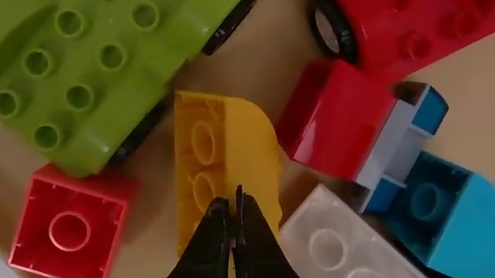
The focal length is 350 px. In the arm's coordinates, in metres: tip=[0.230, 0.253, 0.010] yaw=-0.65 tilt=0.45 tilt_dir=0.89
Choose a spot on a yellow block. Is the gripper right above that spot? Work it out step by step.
Yellow block: pixel (248, 145)
Spot straight below the gripper: (228, 196)
Error right in the image ≈ 0.005 m
Error up in the image ≈ 0.019 m
Image right, in the arm's axes = (cos(yaw), sin(yaw)) = (cos(-0.65), sin(-0.65)) = (0.796, -0.605)
Image up, in the arm's axes = (-sin(yaw), cos(yaw)) = (0.605, 0.796)
Move = error right × image right + error up × image up = 0.005 × (0.796, -0.605) + 0.019 × (0.605, 0.796) = (0.015, 0.012) m
Goal = tip + move = (0.230, 0.253) + (0.015, 0.012) = (0.245, 0.265) m
Length of the move = √(0.015² + 0.012²) = 0.019 m
Lined up (within 0.02 m)? 0.019 < 0.02, so yes
